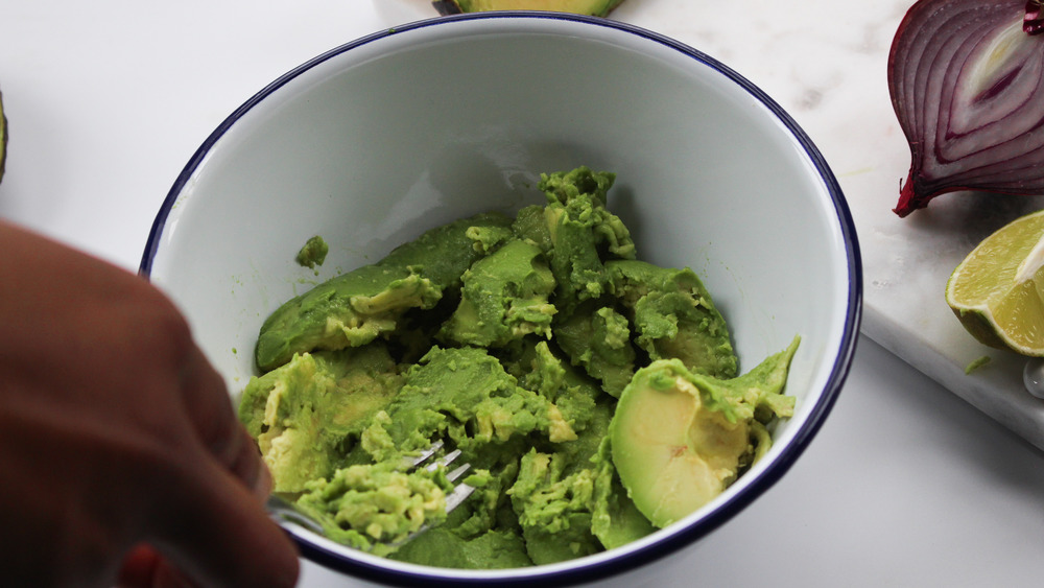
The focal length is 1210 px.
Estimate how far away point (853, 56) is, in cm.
43.7
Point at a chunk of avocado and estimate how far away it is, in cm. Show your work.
Location: (373, 295)
Opposite edges: (256, 357), (511, 221)
Span in the image = √((511 − 256)² + (357 − 221)²) = 289 px
True span ≈ 8.2 cm
Depth = focal length × true span / span in the image = 1210 × 8.2 / 289 = 34.3 cm
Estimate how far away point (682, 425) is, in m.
0.283
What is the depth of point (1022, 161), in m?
0.367
